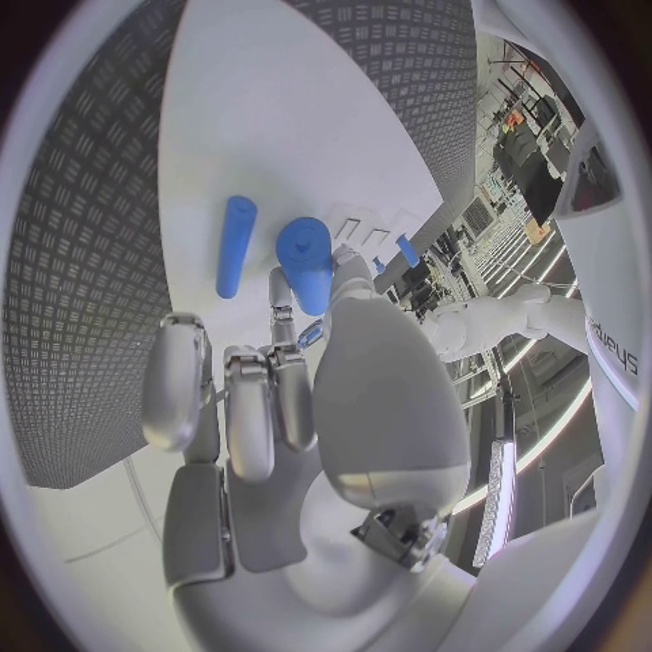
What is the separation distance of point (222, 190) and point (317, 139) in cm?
4.9

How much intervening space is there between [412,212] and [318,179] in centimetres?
18.8

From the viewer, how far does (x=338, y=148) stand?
0.083 meters

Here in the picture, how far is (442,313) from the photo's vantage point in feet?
1.209

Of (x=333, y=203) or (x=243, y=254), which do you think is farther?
(x=333, y=203)

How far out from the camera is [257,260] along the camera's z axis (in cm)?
11.8

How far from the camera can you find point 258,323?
0.646ft

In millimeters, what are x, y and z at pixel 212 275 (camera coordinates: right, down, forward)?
(-66, -25, 101)

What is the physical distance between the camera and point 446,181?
208 mm

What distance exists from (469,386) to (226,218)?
305.1 cm

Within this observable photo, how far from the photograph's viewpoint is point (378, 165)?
0.109m

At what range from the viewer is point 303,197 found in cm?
9.9

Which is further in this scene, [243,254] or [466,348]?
[466,348]

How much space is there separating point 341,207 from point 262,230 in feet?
0.201

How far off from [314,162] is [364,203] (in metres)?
0.070

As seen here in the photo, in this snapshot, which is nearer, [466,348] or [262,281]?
[262,281]

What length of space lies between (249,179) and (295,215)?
4.0cm

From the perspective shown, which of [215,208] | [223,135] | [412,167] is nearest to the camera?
[223,135]

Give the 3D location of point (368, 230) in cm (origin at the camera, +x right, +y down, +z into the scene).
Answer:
(4.3, -6.6, 14.8)

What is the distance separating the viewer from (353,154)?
91 mm

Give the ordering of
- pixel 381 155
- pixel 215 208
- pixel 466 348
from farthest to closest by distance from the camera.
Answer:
pixel 466 348
pixel 381 155
pixel 215 208

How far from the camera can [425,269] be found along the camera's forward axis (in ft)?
5.326

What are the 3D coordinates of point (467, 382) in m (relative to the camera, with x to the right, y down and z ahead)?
(2.157, 0.666, 2.102)
